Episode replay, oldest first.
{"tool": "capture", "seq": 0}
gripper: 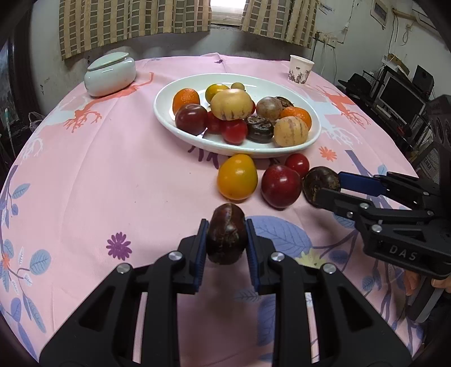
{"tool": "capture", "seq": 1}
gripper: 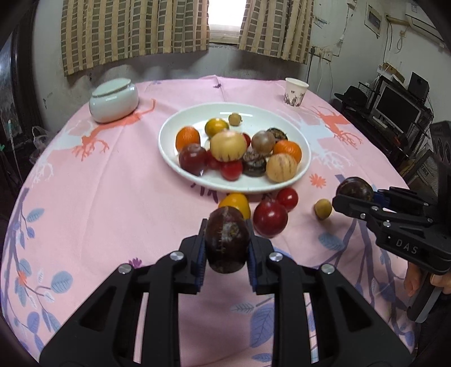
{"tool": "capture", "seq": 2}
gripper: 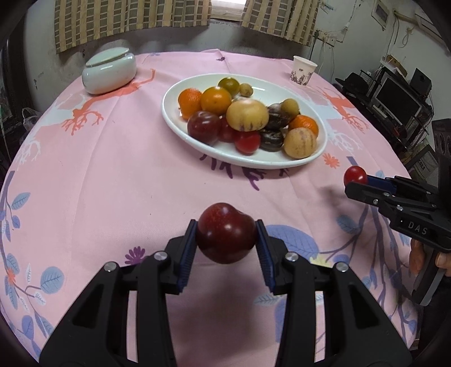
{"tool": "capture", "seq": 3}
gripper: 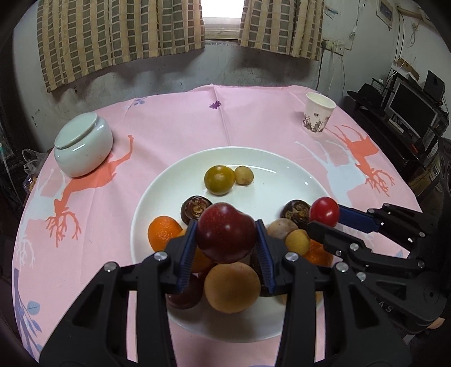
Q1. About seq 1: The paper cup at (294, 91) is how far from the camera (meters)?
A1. 0.419

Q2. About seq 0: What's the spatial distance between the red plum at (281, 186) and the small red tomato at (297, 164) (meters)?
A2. 0.048

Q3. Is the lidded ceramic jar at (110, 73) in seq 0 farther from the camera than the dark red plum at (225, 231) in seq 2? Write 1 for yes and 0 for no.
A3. 1

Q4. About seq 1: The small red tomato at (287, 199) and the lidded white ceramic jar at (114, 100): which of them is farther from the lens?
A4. lidded white ceramic jar

